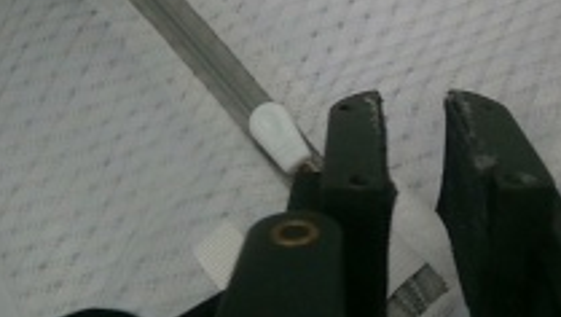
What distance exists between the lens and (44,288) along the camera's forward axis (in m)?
0.153

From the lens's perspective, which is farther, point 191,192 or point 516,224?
point 191,192

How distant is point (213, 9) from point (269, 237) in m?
0.116

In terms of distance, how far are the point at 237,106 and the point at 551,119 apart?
79mm

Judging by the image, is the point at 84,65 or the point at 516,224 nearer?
the point at 516,224

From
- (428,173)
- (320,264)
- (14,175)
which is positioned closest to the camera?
(320,264)

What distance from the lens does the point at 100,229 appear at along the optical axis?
15.4 centimetres

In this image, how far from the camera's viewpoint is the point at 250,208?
0.136 meters

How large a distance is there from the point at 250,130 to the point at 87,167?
48 mm

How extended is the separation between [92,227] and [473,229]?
10.6 centimetres

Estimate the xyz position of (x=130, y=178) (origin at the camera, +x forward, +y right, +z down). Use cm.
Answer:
(15.8, -3.7, 0.5)

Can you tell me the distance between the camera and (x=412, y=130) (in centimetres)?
13.2

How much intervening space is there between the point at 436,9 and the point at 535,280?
0.097m

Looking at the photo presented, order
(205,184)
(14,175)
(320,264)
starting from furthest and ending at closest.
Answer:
(14,175) > (205,184) > (320,264)

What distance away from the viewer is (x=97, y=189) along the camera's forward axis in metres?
0.160

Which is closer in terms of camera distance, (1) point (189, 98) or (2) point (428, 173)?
(2) point (428, 173)

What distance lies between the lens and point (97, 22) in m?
0.184

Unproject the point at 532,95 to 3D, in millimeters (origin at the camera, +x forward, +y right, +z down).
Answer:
(130, 59, -15)

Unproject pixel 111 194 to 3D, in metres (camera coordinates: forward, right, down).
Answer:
(0.157, -0.042, 0.009)

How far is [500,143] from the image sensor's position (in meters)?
0.077

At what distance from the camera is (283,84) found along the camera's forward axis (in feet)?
0.508

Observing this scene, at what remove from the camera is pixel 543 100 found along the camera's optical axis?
0.128 metres

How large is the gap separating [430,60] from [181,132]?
0.224ft
